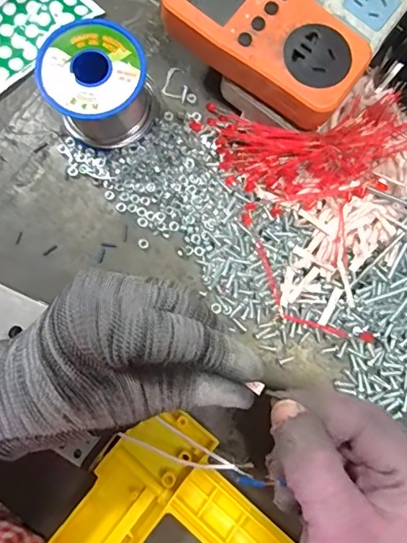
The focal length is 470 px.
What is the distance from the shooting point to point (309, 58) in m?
0.27

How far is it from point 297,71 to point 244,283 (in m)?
0.14

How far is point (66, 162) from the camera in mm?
337

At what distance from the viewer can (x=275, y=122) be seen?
1.015 ft

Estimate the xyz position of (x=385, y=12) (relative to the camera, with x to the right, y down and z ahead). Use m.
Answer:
(0.132, -0.188, 0.317)

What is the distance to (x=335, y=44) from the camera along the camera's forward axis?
27.3 centimetres

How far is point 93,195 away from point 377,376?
23.4cm

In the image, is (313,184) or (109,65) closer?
(109,65)

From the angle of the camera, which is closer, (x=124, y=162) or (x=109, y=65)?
(x=109, y=65)

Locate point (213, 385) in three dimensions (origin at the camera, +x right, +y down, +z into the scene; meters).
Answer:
(0.005, 0.054, 0.230)

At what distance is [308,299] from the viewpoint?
317 millimetres

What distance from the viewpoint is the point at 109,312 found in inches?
8.06

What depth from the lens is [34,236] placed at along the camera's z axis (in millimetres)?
333

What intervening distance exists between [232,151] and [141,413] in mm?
192

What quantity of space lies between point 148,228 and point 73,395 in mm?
148

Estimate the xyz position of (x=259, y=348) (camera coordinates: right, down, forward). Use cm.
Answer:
(3.9, 5.2, 32.3)

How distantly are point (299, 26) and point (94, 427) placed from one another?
250mm

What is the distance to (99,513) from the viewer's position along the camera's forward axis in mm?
311

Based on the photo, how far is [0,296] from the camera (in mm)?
320

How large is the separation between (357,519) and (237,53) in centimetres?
24.7

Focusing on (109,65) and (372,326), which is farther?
(372,326)
